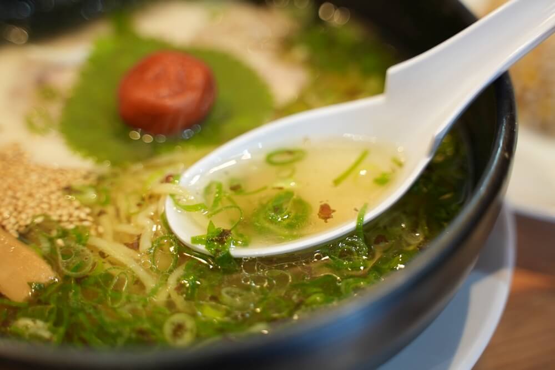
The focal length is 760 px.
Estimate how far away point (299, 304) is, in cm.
18.4
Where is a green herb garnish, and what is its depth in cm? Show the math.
Pixel: (108, 127)
Opposite edges: (63, 109), (271, 97)
Span in the image = √((271 − 63)² + (109 − 97)²) = 208 px
Real span ≈ 7.0 cm
Depth = focal length × real span ÷ span in the image = 760 × 7.0 ÷ 208 = 25.6 cm
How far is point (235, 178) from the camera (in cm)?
21.5
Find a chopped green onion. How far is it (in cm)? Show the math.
Pixel: (282, 214)
Opposite edges: (253, 222), (309, 206)
Span in the image = √((309 − 253)² + (222 − 206)²) = 58 px
Real span ≈ 1.6 cm
Depth = focal length × real span ÷ span in the image = 760 × 1.6 ÷ 58 = 21.0 cm
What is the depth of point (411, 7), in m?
0.255
